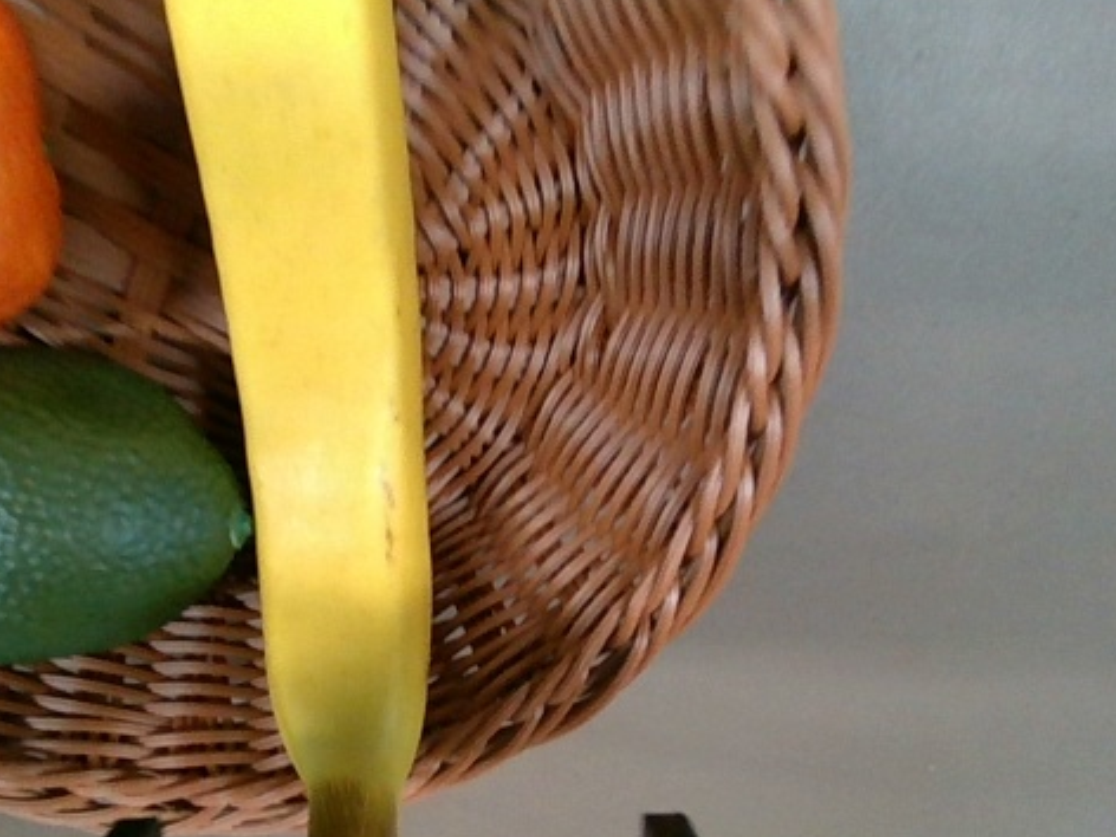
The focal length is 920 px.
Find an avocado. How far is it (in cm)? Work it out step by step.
Position in the image: (10, 504)
Endpoints: (15, 349), (28, 663)
Span in the image = sqrt((28 - 15)^2 + (663 - 349)^2) = 314 px
Actual span ≈ 6.2 cm
Distance = focal length * actual span / span in the image = 920 * 6.2 / 314 = 18.2 cm
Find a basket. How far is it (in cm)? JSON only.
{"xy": [649, 292], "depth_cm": 18.5}
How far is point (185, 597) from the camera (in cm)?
18.8
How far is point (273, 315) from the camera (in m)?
0.167
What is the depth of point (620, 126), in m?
0.174
